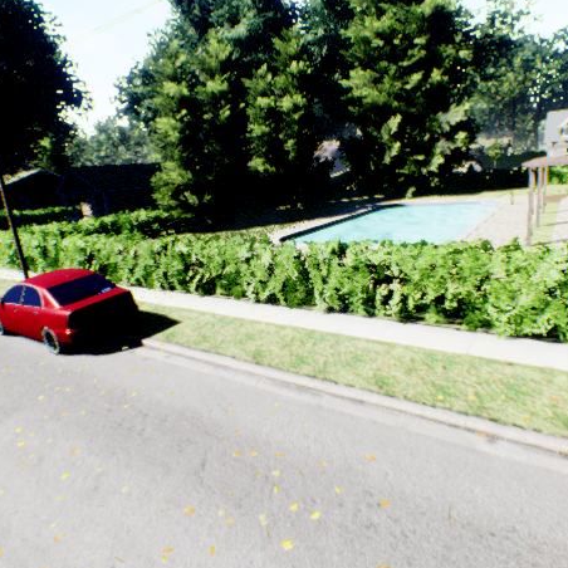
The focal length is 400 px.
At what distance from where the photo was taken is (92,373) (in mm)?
8484

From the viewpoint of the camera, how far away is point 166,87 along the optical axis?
85.4ft

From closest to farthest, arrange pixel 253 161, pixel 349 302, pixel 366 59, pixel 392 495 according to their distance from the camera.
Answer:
1. pixel 392 495
2. pixel 349 302
3. pixel 253 161
4. pixel 366 59

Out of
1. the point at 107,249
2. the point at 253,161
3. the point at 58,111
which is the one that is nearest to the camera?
the point at 107,249

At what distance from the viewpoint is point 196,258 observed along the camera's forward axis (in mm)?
12797

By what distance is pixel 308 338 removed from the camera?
8.83 metres

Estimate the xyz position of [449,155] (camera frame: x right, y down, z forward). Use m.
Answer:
(16.36, -12.76, 38.97)

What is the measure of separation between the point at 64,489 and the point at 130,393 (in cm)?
231

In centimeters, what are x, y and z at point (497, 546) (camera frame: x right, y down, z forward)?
(207, 253, 389)

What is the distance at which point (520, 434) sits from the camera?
5.20 m

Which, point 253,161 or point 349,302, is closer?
point 349,302

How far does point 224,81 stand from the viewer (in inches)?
1146

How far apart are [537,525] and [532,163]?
14.5 meters

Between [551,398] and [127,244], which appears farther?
[127,244]

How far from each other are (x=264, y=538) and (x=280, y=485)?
0.73m

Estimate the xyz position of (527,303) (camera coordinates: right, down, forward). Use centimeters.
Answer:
(462, 36, 751)

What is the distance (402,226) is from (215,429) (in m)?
32.9

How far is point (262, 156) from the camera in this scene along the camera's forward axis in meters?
35.1

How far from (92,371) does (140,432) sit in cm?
297

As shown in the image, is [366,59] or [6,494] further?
[366,59]

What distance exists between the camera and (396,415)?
6062 millimetres

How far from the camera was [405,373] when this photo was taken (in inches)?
274

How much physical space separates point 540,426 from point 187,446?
15.9 ft
